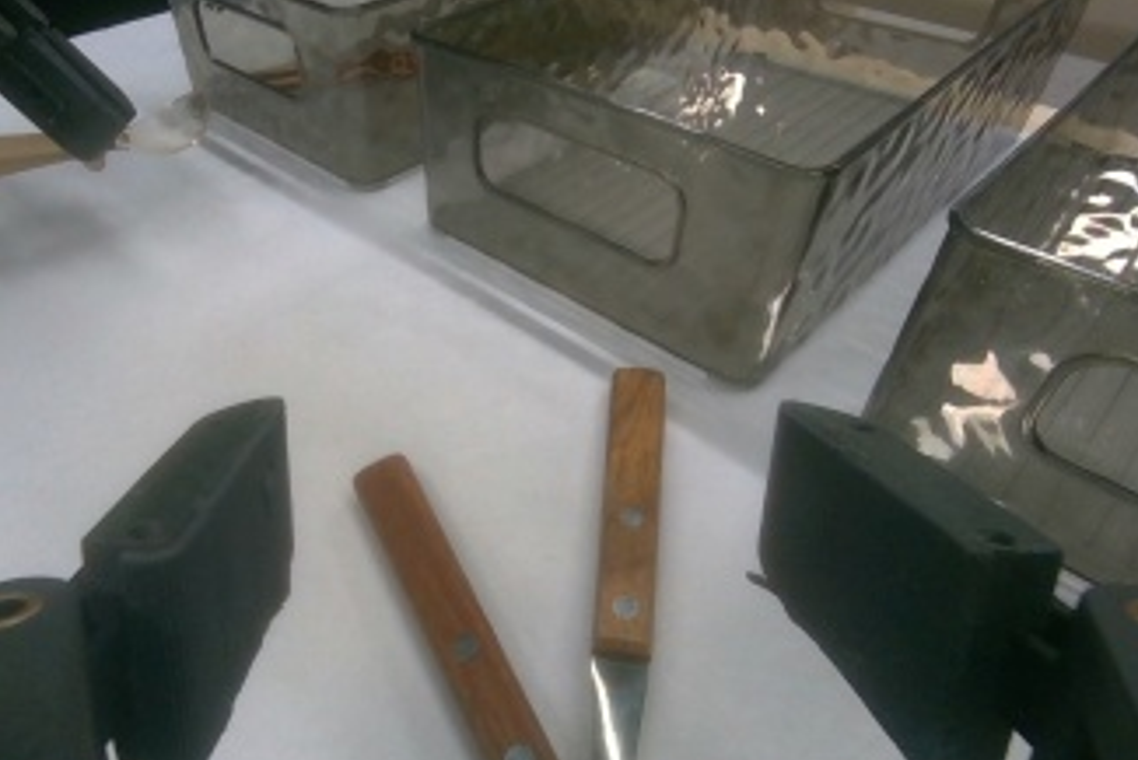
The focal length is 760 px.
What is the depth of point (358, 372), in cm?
25.3
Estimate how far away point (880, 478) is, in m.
0.08
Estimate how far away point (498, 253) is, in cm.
29.1
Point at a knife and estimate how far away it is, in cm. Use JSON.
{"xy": [635, 401], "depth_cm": 22.5}
